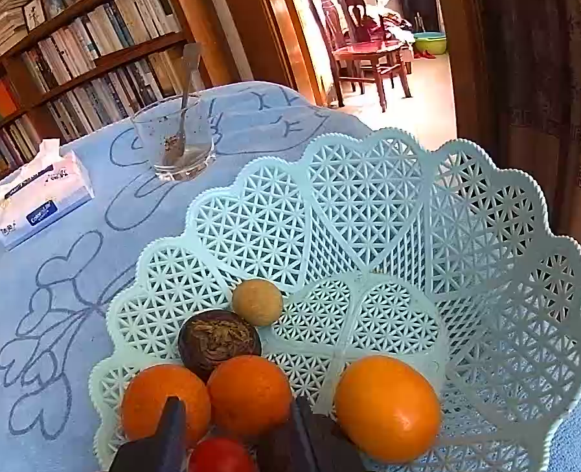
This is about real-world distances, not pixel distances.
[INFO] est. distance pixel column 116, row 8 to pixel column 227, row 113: 103 cm.
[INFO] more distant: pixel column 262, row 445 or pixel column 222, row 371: Pixel column 222, row 371.
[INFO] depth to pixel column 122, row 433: 14 cm.
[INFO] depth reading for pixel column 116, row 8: 111 cm.
